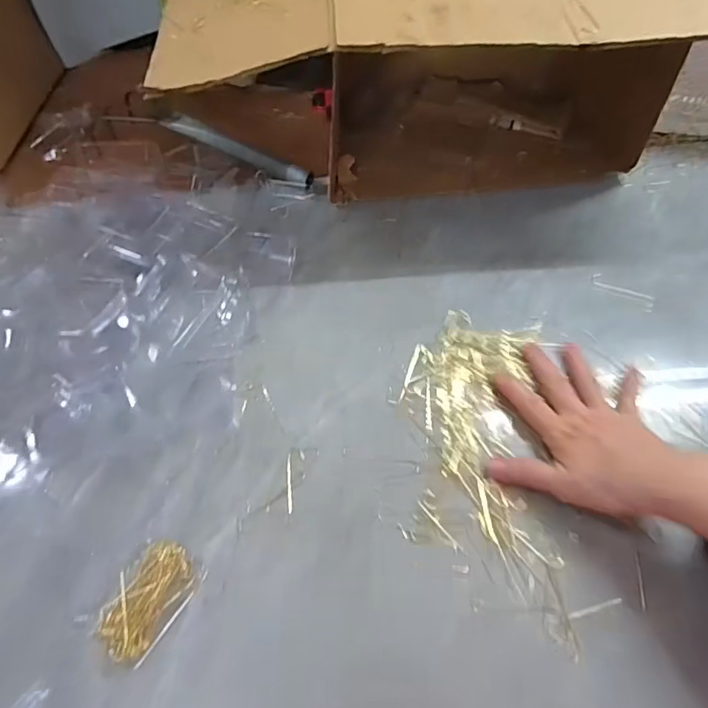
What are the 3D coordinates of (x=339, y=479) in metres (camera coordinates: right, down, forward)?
(-0.012, 0.100, 0.406)

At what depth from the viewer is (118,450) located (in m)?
0.43

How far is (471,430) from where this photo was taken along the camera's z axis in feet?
1.39

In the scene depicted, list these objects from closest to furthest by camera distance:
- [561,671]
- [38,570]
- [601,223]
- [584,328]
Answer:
[561,671] < [38,570] < [584,328] < [601,223]

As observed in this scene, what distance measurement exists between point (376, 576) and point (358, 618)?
0.03 meters

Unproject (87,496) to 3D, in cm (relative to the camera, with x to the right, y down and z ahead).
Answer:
(-21.5, 11.4, 40.5)

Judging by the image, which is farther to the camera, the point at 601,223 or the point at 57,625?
the point at 601,223

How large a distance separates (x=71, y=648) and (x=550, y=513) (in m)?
0.36

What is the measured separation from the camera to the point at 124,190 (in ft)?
1.79

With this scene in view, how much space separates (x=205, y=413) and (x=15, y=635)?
0.20 meters

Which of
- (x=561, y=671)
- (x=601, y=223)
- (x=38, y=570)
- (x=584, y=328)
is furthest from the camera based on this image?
(x=601, y=223)

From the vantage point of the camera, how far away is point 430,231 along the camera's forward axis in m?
0.55

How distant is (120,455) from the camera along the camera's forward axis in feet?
1.39

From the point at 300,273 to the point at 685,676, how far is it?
442 mm

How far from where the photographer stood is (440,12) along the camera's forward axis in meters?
0.41

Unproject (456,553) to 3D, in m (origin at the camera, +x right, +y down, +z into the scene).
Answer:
(0.075, 0.146, 0.371)

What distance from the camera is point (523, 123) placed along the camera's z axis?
2.123 feet

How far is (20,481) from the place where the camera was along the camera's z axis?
0.40 meters

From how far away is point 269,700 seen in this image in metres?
0.34

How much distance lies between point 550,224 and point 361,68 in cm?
35.5

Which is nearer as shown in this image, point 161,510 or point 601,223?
point 161,510

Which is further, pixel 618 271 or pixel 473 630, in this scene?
pixel 618 271

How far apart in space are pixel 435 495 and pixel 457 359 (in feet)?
0.42
